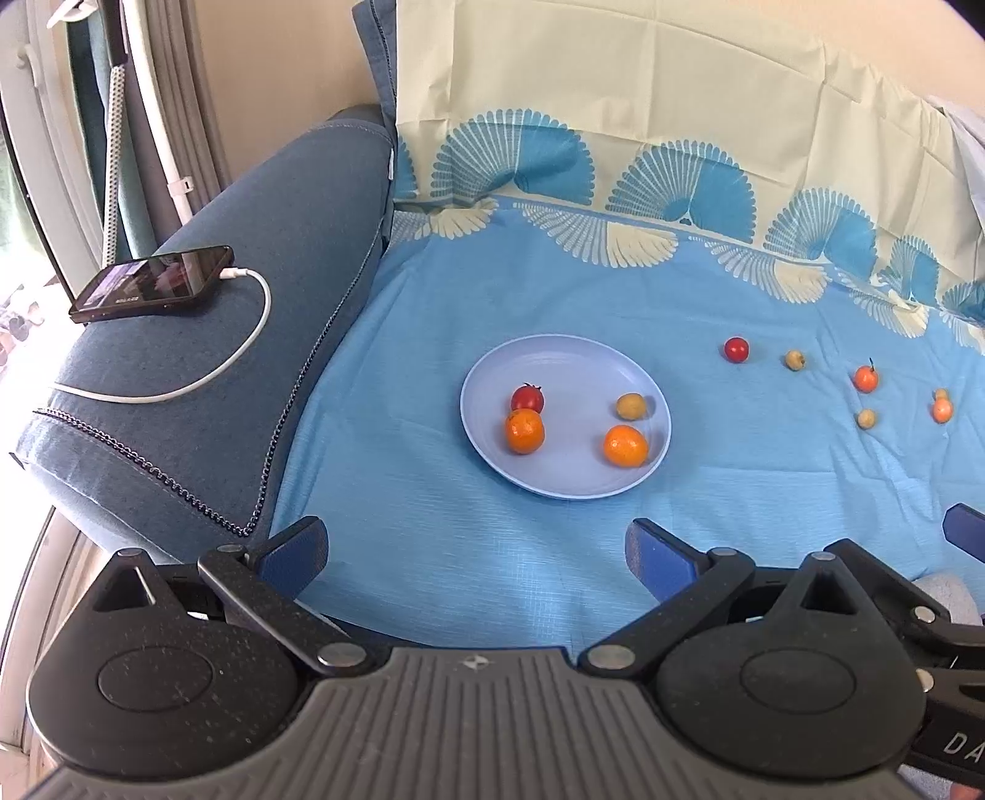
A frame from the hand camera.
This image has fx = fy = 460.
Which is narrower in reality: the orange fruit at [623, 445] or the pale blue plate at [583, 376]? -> The orange fruit
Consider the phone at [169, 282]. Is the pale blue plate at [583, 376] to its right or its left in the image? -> Right
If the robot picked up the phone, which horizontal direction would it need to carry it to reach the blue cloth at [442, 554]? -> Right
